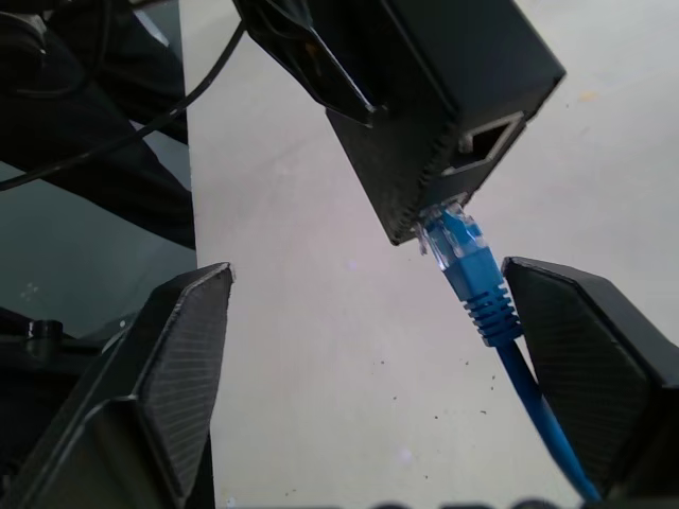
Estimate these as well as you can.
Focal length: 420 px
Which is at less depth: the surface at 441,488 or the surface at 556,453? surface at 556,453
Which is at less depth: the surface at 415,112 or the surface at 445,396? surface at 415,112
Which is at less depth: the surface at 348,372 or the surface at 574,459? surface at 574,459
Depth reading at the surface at 387,337, in mm? No need to be exact. Digits only. 205
Length of the straight line joining the surface at 445,396 and the surface at 574,459, in mm? No need to be exact. Digits only. 112
Could you tell me how far apart the surface at 556,453 and the surface at 348,372 really are, in mm? No need to be exact. Digits only. 132
Quick check: how far is the surface at 441,488 from the surface at 415,112, in mm? No need to be exact. Digits only. 162
